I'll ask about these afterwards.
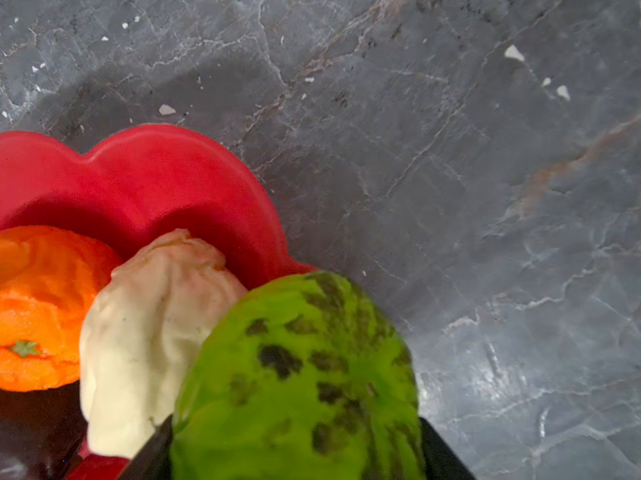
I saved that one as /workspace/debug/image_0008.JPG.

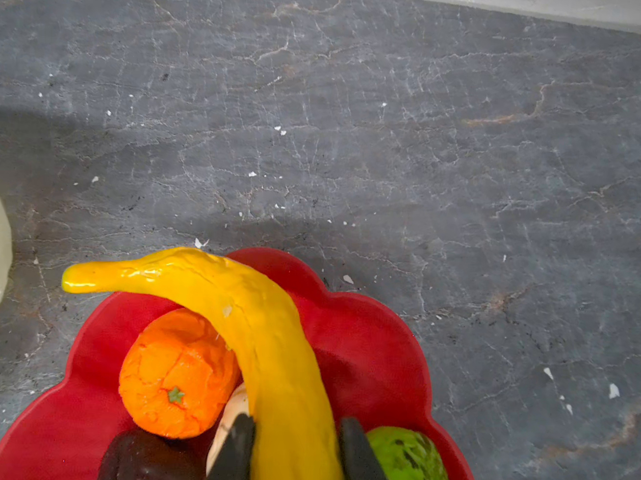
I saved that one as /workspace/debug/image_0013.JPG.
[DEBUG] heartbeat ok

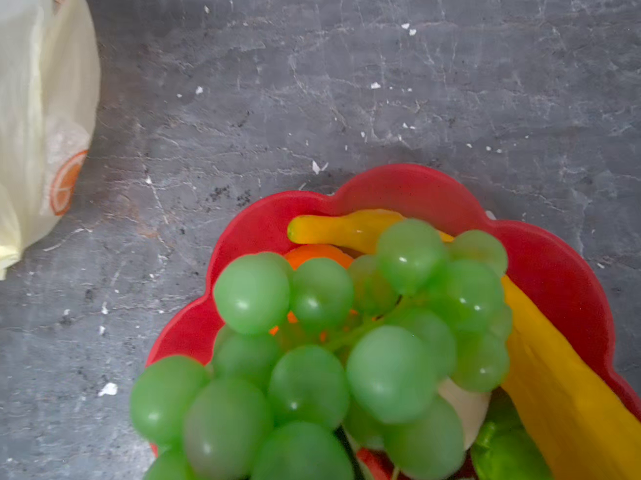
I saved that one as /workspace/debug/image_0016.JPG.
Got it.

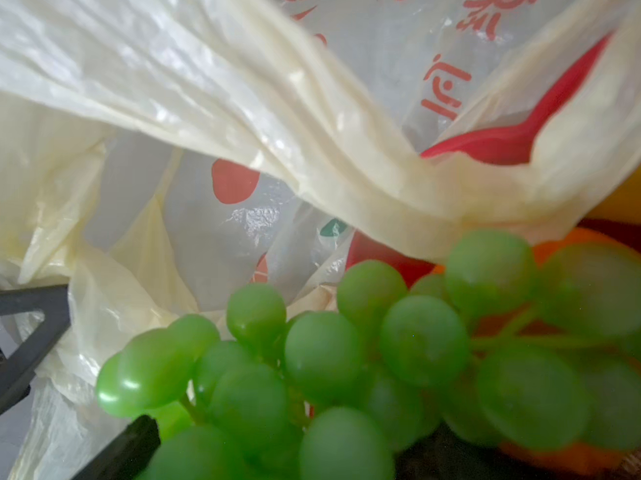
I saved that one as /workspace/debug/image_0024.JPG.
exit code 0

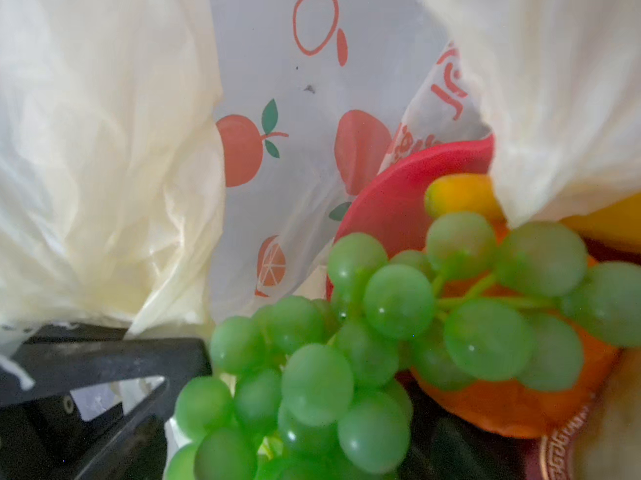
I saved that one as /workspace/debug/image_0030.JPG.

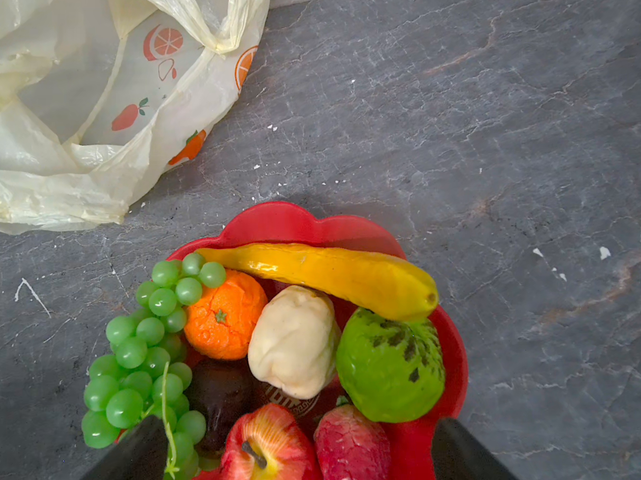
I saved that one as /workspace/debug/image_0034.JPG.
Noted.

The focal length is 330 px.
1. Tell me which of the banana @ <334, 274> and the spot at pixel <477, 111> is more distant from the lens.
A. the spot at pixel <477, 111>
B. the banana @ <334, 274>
A
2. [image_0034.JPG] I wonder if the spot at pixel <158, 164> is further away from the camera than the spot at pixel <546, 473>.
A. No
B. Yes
B
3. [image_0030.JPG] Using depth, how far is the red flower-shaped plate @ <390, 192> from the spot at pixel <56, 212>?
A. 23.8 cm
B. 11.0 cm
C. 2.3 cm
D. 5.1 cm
B
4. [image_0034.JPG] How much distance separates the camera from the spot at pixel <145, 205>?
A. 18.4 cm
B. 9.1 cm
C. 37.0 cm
C
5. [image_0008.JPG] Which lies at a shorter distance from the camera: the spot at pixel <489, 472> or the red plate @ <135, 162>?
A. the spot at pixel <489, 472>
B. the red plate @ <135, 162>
B
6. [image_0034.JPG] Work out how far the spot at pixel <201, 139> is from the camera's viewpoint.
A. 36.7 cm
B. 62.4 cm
A
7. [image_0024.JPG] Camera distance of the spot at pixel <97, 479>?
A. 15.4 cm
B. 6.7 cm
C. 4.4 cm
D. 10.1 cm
B
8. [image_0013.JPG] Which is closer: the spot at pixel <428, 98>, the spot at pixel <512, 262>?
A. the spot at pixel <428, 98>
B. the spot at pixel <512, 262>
B
